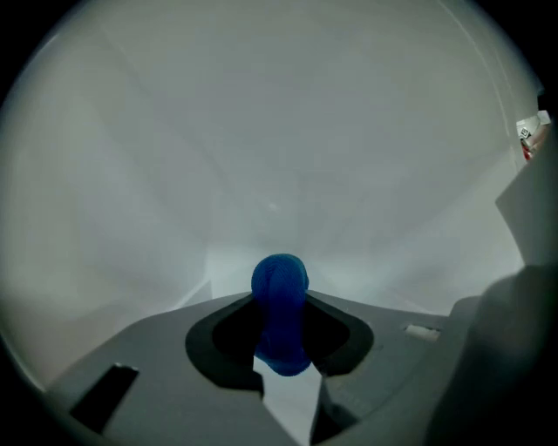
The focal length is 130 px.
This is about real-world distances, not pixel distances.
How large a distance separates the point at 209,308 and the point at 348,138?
0.213 metres

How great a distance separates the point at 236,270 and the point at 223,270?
16mm

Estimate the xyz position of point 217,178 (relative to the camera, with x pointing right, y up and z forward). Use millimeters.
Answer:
(-68, 51, 138)

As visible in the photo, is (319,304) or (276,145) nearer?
(319,304)

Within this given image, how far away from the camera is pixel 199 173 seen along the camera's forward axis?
0.450 ft

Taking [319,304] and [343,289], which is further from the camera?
[343,289]

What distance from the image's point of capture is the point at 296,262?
0.310 ft

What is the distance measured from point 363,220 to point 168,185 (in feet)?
0.793

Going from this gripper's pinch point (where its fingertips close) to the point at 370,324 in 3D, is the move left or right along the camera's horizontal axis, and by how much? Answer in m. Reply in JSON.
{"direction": "right", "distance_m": 0.039}

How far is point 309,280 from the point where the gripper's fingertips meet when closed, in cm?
4.4

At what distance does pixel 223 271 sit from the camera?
13.7cm

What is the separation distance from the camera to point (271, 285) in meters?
0.088

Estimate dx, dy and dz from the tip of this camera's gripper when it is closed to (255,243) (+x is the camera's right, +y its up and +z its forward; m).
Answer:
(-0.032, 0.031, 0.028)

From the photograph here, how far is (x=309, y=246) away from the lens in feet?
0.459

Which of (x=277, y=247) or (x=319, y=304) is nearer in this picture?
(x=319, y=304)

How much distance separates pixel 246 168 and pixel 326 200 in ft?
0.315

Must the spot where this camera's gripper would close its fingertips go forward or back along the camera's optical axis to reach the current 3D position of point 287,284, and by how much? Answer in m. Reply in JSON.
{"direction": "back", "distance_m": 0.023}

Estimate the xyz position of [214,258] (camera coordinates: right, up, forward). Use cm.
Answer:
(-7.1, -4.0, 13.8)

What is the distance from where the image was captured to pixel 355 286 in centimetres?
14.1

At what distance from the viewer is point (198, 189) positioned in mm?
138

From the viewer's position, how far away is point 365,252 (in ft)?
0.462

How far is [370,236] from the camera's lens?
0.461ft

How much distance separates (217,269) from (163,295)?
0.302 ft

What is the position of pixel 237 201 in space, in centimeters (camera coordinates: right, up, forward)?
(-4.3, 2.3, 13.8)
